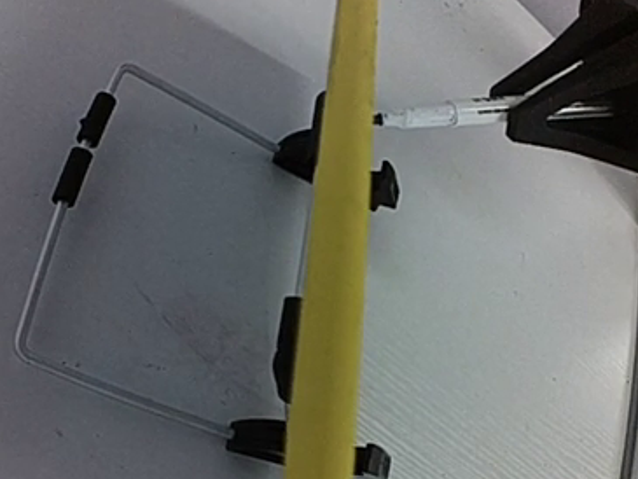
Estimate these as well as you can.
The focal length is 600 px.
depth of pixel [70, 182] ... 240 millimetres
camera-to-pixel [511, 450] distance ... 328 millimetres
nearer the camera, pixel [25, 104] or pixel [556, 214] ... Pixel [25, 104]
pixel [84, 247] distance from viewpoint ... 250 millimetres
